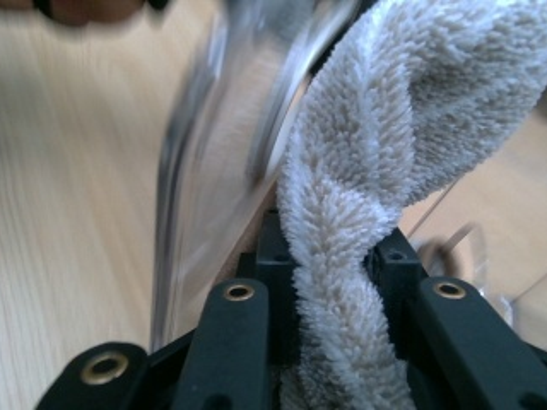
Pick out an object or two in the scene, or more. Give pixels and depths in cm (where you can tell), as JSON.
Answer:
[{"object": "clear wall", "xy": [205, 171]}, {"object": "fluffy grey-white cloth", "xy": [409, 111], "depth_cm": 7.5}]

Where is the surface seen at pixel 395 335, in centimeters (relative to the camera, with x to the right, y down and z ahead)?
(2.6, 2.7, 7.6)

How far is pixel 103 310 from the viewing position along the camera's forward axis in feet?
0.529

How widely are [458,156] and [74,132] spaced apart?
21.4 centimetres

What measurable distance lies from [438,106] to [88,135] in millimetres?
207

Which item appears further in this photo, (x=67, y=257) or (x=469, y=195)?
(x=469, y=195)

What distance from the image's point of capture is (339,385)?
7.4cm

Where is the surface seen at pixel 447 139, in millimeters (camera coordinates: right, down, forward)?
(41, -15, 85)

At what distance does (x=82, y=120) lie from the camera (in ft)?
0.765

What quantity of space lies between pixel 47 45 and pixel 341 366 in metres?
0.305

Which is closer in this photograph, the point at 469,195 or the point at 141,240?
the point at 141,240

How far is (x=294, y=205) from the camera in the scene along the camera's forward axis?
0.266 ft

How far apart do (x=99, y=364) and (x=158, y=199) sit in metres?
0.157

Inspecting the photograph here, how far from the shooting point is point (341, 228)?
0.077 m

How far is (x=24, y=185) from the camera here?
192 millimetres

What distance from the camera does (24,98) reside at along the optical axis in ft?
0.763

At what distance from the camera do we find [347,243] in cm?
7.7

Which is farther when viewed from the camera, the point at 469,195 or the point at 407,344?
the point at 469,195
